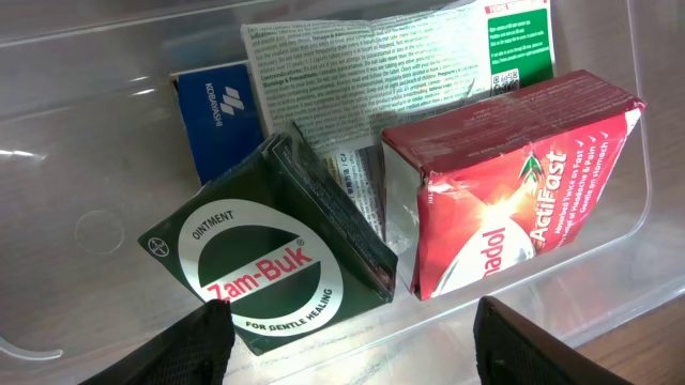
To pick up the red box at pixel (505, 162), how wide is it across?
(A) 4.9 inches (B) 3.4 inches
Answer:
(B)
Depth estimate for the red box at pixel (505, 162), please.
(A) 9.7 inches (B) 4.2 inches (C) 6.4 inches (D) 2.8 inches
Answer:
(B)
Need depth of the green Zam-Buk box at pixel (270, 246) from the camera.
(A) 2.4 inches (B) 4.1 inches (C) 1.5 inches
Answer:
(B)
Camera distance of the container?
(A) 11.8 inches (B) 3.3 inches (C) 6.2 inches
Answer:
(C)
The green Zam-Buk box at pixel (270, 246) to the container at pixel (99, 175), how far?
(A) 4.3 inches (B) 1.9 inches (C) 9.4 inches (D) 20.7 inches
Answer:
(A)
